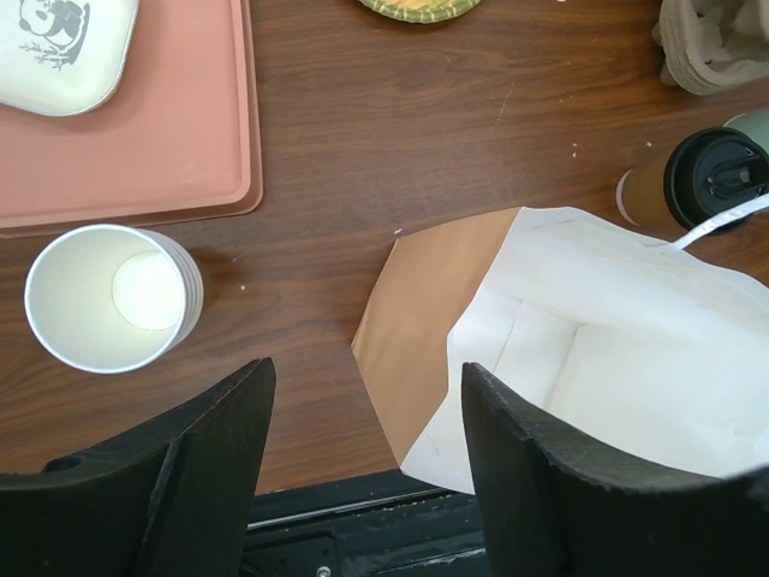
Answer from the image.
[request] what side of the gripper is the salmon-pink plastic tray at <170, 153> on, horizontally speaking, in this image?
[reply] Left
[request] Pretend the robot grabs the lid at <716, 168> and brings it to the salmon-pink plastic tray at <170, 153>. Does the gripper carry it left or right in the frame?
[reply] Left
